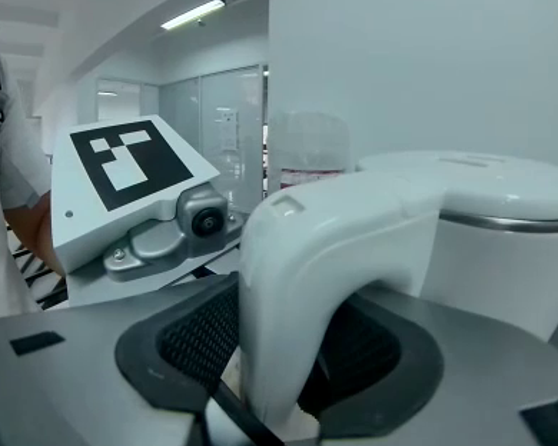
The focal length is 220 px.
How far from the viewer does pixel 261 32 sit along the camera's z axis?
7.440 ft

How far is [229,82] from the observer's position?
9.464ft

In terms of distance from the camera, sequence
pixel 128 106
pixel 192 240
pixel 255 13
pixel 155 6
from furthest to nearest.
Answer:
pixel 128 106, pixel 255 13, pixel 155 6, pixel 192 240

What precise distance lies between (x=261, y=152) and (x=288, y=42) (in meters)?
2.477

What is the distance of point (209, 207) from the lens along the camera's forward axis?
0.111 m

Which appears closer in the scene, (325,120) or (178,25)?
(325,120)

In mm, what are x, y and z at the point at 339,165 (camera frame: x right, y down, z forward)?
(177, -162, 592)

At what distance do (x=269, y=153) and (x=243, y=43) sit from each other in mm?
3076

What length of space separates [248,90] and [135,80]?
7.954 feet

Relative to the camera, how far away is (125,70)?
9.114 feet

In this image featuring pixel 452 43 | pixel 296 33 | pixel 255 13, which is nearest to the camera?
pixel 452 43

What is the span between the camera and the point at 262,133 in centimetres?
299.7

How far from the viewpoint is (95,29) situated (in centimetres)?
119.6

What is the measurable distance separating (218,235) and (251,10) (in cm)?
352.3

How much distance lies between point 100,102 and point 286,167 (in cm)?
444.7

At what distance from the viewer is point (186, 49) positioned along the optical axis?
112.80 inches

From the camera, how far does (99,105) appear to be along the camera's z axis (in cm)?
284.7

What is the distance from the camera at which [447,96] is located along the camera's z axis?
1.801ft

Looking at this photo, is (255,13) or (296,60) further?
(255,13)

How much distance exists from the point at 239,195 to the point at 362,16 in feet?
10.623

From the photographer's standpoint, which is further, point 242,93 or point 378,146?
point 242,93

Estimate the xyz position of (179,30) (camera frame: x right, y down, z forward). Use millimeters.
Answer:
(-1776, -3232, 2557)

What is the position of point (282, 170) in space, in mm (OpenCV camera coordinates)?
(10, -147, 596)
